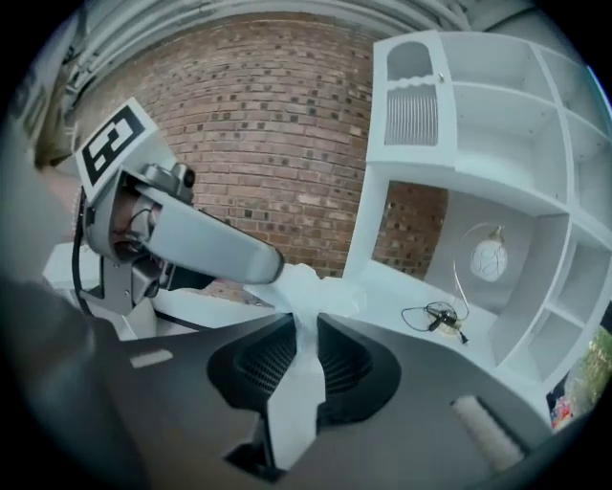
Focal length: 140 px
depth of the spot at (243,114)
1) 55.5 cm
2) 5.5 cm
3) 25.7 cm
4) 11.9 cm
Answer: 1) 55.5 cm
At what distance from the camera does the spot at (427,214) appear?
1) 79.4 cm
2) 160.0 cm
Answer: 1) 79.4 cm
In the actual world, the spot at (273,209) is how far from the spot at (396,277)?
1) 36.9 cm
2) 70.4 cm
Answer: 2) 70.4 cm
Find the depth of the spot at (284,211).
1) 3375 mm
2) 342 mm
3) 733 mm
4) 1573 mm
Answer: 3) 733 mm
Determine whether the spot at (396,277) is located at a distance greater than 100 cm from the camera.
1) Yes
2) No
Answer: 2) No
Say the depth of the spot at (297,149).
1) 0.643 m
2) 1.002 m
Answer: 1) 0.643 m
